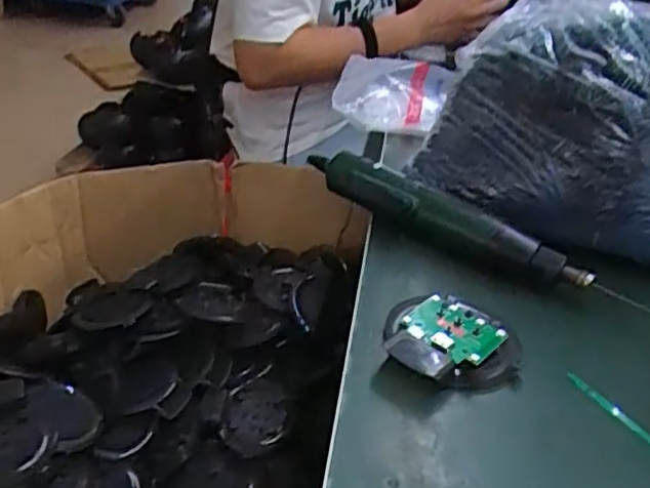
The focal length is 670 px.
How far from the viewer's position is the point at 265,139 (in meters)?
1.173

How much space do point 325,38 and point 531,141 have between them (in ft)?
2.138

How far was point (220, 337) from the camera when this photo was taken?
79.8cm

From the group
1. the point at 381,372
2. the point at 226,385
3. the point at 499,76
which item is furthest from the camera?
the point at 226,385

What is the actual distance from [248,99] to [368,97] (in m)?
0.381

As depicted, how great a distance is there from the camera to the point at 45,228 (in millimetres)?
822

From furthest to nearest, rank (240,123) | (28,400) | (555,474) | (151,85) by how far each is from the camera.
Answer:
(151,85)
(240,123)
(28,400)
(555,474)

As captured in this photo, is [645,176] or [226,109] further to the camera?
[226,109]

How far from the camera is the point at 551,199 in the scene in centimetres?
53.3

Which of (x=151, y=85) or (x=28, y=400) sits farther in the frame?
(x=151, y=85)

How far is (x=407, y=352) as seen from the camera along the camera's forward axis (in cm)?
41.0

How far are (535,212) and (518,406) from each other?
0.184 metres

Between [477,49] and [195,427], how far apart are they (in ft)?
1.629

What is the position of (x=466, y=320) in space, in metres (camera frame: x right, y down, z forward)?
(0.096, 0.052, 0.454)

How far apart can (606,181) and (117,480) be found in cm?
55.2

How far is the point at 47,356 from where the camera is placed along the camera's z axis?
745mm

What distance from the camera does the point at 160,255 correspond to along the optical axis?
0.924 metres

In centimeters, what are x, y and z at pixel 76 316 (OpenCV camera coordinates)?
(-29.7, 8.6, 79.8)

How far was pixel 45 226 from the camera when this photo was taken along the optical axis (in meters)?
0.820

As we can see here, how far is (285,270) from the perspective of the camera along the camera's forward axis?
2.879 feet

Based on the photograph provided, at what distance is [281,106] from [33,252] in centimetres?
49.3

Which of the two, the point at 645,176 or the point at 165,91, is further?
the point at 165,91

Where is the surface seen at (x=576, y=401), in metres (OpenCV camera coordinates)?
(0.158, 0.099, 0.421)
